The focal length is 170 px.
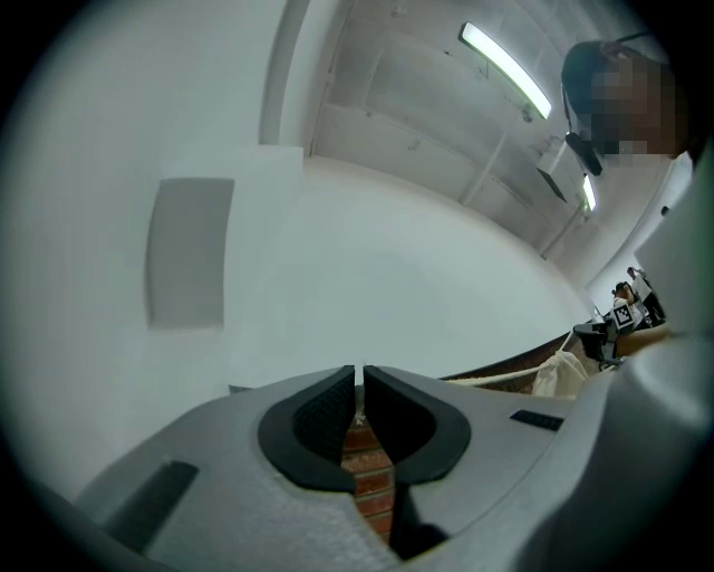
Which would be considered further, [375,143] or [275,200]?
[375,143]

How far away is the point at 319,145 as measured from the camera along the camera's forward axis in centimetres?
125.4

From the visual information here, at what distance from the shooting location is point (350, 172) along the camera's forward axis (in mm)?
1157

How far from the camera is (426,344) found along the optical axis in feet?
1.226

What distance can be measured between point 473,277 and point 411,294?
1.325 feet

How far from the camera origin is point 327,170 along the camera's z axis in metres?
1.044

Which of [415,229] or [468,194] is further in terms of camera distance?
[468,194]

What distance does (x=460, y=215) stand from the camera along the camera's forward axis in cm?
132.2

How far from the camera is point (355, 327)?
1.159ft

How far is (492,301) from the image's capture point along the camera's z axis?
587 millimetres

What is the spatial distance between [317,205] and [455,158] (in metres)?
1.697

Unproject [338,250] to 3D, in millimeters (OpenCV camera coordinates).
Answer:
(-56, -97, 502)

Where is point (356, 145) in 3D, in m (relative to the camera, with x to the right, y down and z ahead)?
(-0.006, -1.255, 1.290)

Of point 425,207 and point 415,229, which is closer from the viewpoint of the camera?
point 415,229

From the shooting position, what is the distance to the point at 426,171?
1.487m

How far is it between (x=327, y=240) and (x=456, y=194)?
1.939m

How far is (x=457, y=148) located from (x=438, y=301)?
1.976 meters

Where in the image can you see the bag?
(558, 375)
